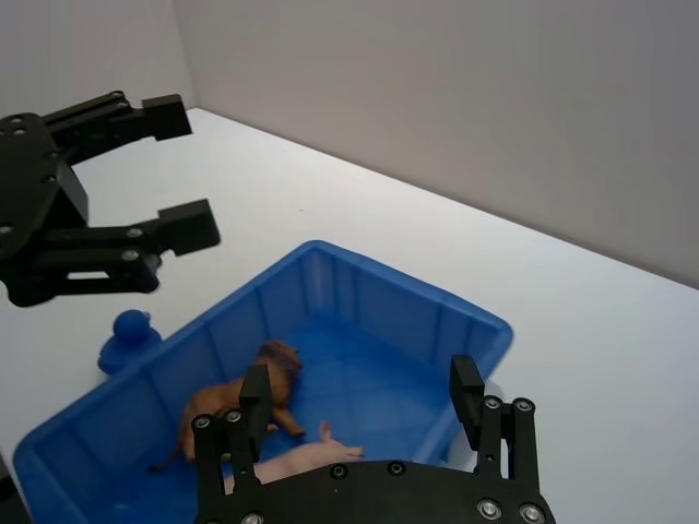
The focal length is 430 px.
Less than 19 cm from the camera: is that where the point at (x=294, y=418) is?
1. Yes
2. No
2. No
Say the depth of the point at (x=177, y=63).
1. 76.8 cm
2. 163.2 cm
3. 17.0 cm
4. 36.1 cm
1. 76.8 cm
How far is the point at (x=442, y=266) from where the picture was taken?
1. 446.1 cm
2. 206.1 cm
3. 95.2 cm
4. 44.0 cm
4. 44.0 cm
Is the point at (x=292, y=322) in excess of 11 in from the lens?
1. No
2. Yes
2. Yes
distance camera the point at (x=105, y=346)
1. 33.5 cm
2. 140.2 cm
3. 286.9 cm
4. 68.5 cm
1. 33.5 cm
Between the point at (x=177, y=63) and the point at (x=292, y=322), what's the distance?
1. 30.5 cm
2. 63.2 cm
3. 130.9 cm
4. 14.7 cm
2. 63.2 cm
